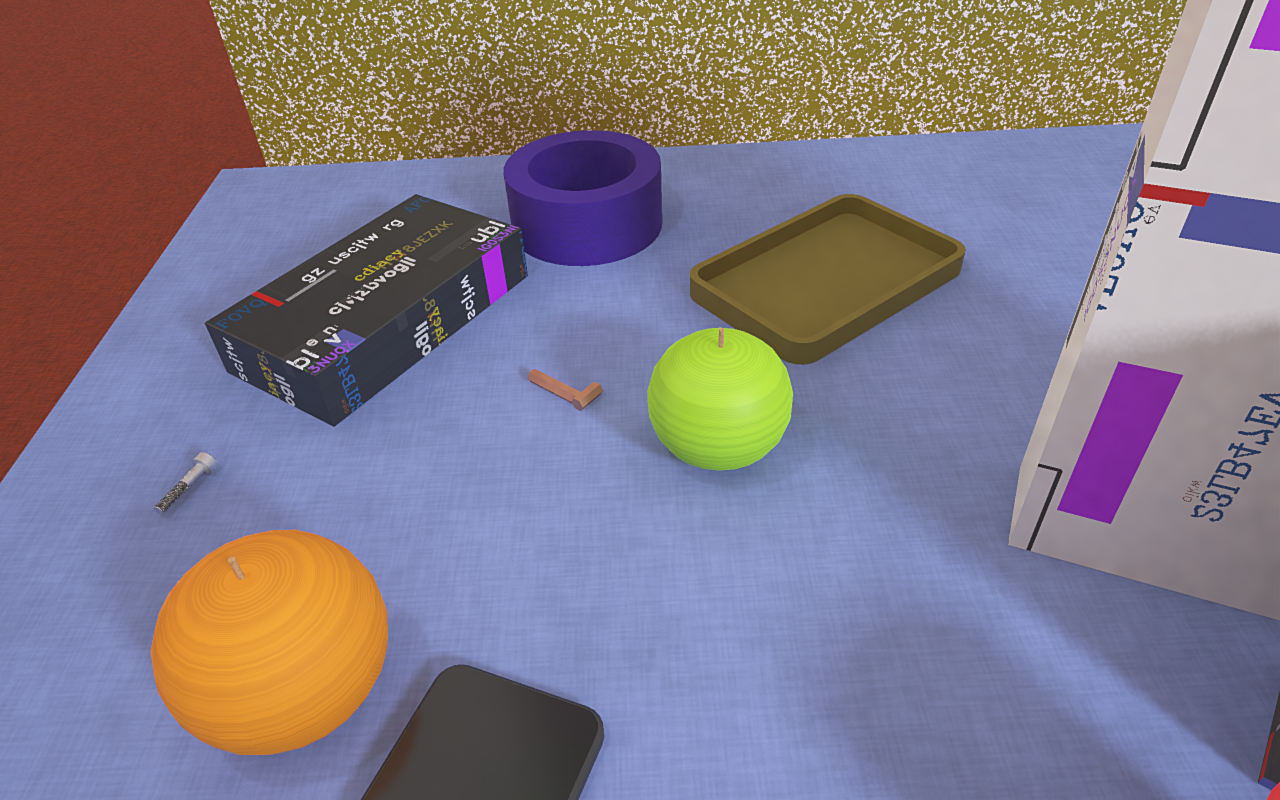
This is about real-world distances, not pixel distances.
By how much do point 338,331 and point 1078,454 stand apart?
37.7 centimetres

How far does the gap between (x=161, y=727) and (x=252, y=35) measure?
2.074 feet

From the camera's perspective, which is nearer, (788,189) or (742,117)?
(788,189)

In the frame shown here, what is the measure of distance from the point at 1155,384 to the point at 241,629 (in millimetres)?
341

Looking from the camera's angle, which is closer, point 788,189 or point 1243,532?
point 1243,532

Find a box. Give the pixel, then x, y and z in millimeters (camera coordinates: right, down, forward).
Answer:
(369, 306), at (-156, -54, 506)

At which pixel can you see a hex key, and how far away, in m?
[566,390], 0.491 m

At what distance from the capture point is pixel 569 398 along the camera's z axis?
489mm

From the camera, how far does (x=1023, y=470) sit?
0.423 metres

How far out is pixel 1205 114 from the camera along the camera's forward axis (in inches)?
10.43

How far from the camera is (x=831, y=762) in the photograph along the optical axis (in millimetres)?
333

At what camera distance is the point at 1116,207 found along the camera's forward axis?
1.099 ft

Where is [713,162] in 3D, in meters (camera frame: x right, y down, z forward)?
(0.059, -0.192, 0.707)

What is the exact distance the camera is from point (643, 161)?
1.995 feet

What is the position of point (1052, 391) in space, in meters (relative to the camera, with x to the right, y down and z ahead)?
(0.183, -0.004, 0.388)

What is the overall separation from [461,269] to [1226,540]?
41.3 cm

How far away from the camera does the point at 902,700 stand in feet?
1.152

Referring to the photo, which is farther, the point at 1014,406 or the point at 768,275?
the point at 768,275

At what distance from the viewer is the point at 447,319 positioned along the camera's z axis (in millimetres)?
536
